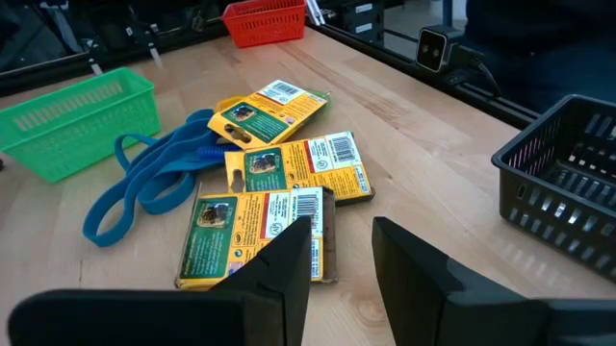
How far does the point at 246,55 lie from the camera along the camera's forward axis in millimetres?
548

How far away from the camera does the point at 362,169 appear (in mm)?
259

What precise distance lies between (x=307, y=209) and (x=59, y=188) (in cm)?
26.5

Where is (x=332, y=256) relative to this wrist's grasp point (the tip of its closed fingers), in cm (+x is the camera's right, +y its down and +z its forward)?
(0.4, 3.4, 9.3)

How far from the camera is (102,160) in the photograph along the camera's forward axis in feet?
1.10

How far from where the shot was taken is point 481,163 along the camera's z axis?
265 millimetres

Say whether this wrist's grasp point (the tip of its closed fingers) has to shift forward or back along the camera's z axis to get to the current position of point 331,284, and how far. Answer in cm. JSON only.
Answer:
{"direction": "forward", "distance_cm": 9.0}

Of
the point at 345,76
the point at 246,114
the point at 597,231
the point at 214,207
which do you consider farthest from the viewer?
the point at 345,76

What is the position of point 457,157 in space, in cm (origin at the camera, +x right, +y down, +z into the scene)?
(13.0, -1.6, 27.6)

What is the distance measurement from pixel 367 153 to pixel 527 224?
14.0cm

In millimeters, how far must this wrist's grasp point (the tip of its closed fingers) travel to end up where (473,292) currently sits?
55

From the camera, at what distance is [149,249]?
23.7cm

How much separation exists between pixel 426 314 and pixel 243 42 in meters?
0.59

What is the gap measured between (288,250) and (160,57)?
0.63 meters

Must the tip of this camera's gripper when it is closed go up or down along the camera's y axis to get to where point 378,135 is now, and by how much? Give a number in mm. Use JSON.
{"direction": "up", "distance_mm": 59}

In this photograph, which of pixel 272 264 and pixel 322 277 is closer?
pixel 272 264

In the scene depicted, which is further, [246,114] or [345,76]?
[345,76]

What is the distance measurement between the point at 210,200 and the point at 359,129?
0.17 metres

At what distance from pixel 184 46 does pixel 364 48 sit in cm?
37.3

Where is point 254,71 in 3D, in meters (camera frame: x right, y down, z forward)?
(-0.087, -0.160, 0.484)

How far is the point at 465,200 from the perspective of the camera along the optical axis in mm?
238

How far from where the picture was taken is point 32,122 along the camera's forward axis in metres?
0.35

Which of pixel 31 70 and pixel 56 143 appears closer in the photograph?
pixel 56 143

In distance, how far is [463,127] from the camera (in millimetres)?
308

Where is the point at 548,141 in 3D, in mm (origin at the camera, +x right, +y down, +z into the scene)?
(181, -25, 236)

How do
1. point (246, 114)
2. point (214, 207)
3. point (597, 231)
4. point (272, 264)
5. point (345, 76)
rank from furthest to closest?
point (345, 76)
point (246, 114)
point (214, 207)
point (597, 231)
point (272, 264)

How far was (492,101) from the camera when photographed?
1.064 feet
